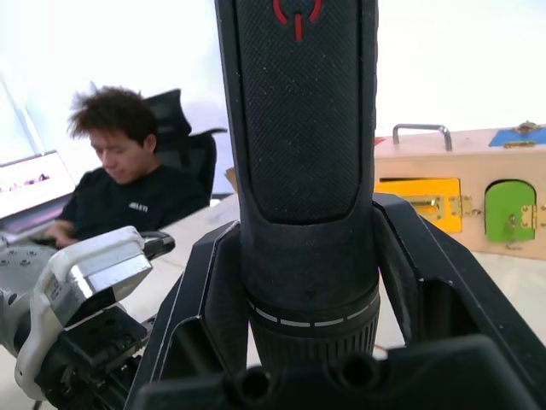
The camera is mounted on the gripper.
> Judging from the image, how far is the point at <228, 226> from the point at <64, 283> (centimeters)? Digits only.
10.6
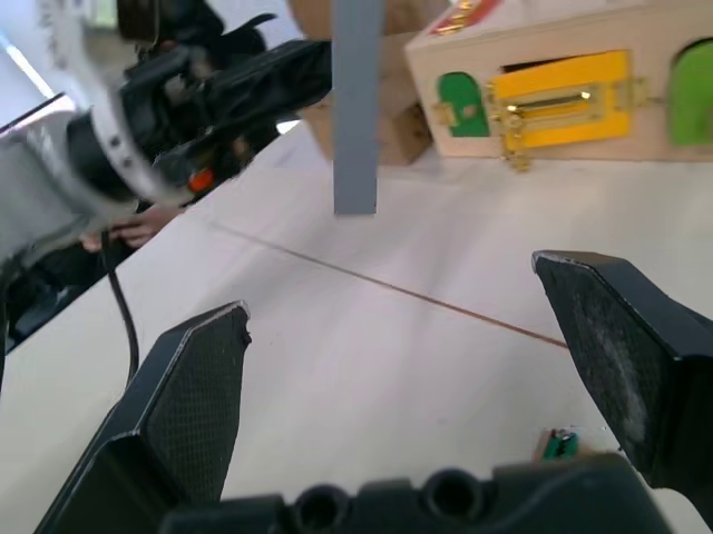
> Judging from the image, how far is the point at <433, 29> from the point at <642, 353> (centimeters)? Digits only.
42.3
